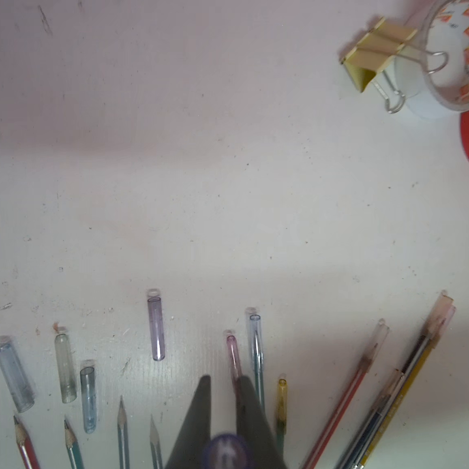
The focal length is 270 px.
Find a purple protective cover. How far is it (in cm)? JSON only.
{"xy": [226, 459], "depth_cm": 6.6}
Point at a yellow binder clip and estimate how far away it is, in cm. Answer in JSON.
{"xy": [375, 54], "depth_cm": 22.2}
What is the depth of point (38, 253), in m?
0.194
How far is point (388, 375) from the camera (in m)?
0.285
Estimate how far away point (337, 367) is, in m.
0.268
